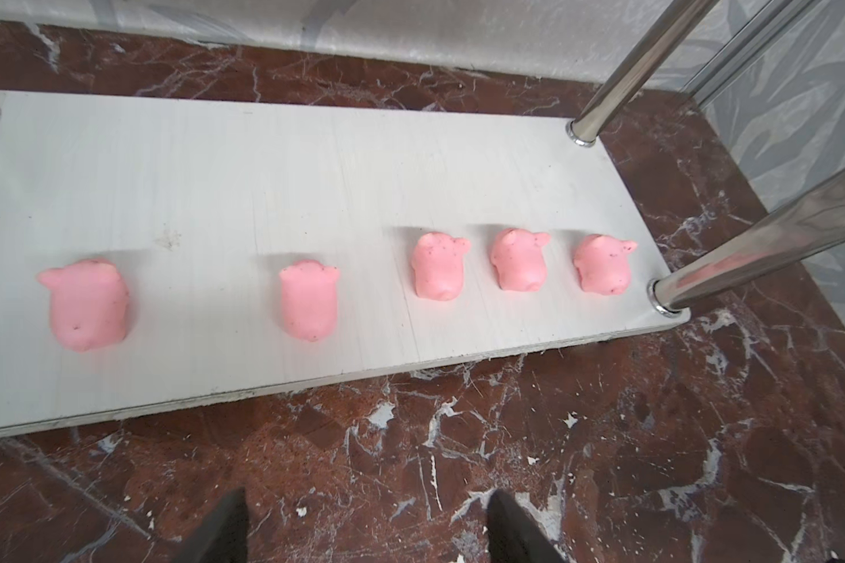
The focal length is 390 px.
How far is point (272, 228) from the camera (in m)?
0.247
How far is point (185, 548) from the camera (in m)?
0.073
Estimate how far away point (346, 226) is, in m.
0.261
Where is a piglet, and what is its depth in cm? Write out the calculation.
Pixel: (88, 287)
Opposite edges: (76, 262), (99, 347)
Size in the image = sqrt((99 - 76)^2 + (347 - 262)^2) = 88 px
Real size ≈ 3.9 cm
Distance from the camera = focal length * real size / size in the image = 390 * 3.9 / 88 = 17.3 cm
